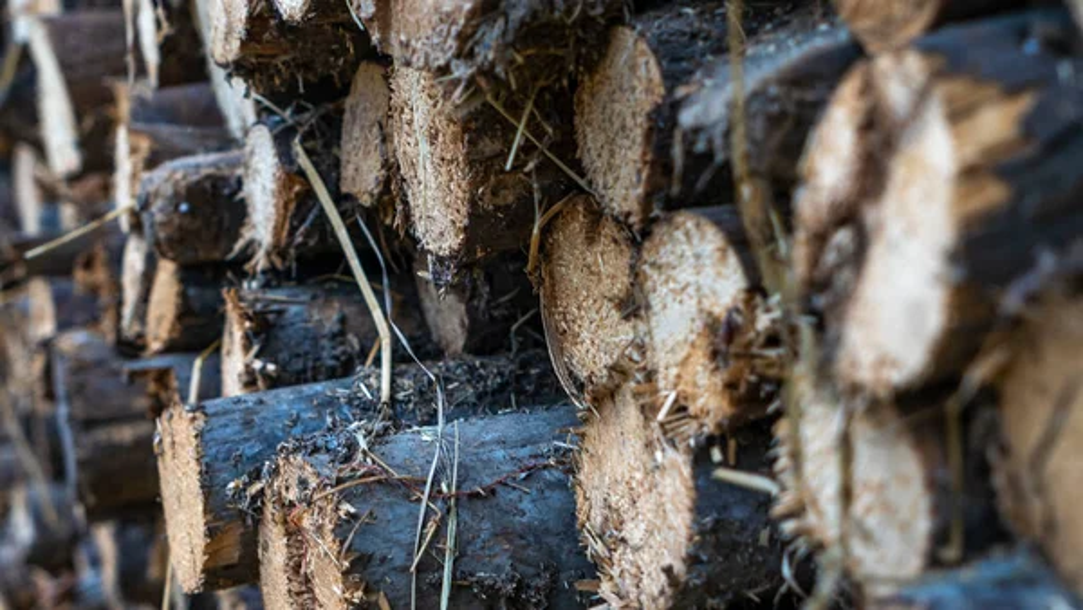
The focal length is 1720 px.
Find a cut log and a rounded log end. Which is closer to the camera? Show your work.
Cut log: at (242, 450), depth ≈ 118.3 cm
Rounded log end: at (706, 325), depth ≈ 91.5 cm
Compare the depths: 91.5 < 118.3
Closer: rounded log end
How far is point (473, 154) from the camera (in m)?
1.035
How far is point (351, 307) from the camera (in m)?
1.340
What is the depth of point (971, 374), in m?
0.777
